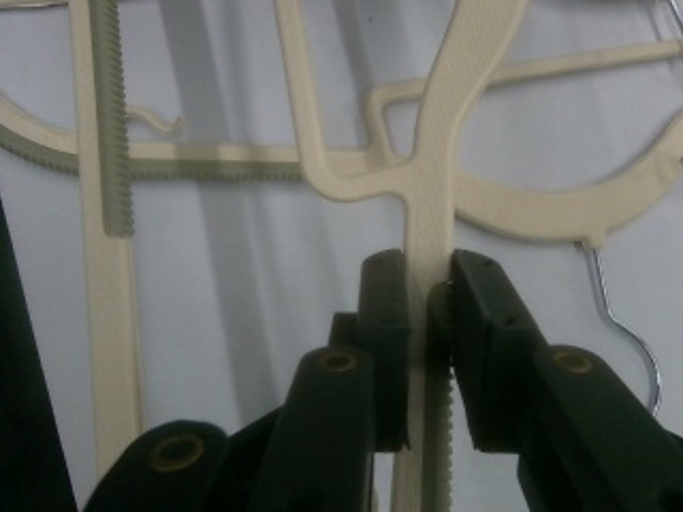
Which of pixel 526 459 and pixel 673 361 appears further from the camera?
pixel 673 361

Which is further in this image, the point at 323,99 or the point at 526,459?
the point at 323,99

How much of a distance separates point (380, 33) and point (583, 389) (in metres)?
0.15

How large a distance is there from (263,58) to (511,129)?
9.7 centimetres

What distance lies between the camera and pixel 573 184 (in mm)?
177

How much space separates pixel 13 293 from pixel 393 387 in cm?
14.2

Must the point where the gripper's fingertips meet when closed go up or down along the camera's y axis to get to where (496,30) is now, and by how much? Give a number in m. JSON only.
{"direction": "up", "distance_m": 0.052}

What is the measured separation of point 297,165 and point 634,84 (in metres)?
0.14

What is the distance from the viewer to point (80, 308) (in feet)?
0.51

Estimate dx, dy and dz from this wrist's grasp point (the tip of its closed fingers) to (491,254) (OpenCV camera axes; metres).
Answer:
(0.038, -0.007, 0.061)

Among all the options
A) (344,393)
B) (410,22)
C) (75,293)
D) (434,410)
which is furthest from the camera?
(410,22)

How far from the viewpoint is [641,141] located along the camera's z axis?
181 mm

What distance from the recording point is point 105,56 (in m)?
0.16

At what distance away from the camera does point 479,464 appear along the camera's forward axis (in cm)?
16.6

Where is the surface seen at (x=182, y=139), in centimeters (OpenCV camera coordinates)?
(-5.4, -4.0, 16.5)

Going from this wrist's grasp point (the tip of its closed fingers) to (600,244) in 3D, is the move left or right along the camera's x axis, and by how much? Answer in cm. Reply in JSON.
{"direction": "right", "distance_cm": 8.2}

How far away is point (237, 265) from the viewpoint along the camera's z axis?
16.4 cm

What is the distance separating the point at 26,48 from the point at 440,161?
5.96 inches

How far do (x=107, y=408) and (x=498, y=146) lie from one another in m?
0.16

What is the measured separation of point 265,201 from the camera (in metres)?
0.17

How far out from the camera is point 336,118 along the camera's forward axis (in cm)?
17.0

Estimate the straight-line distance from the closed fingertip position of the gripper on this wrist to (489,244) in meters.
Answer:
0.07

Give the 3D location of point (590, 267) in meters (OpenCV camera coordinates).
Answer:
(0.099, 0.005, 0.175)

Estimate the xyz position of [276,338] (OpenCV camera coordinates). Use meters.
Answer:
(-0.022, 0.028, 0.163)

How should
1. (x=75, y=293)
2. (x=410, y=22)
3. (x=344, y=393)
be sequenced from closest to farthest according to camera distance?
(x=344, y=393) < (x=75, y=293) < (x=410, y=22)

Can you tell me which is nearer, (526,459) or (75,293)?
(526,459)

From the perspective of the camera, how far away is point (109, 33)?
6.35 inches
